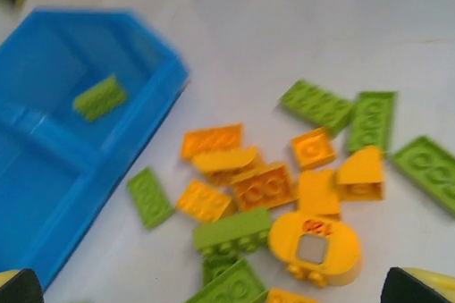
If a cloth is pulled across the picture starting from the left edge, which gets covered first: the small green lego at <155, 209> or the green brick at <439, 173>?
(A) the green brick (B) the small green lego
(B) the small green lego
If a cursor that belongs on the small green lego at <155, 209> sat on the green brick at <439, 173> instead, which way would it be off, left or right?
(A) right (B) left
(A) right
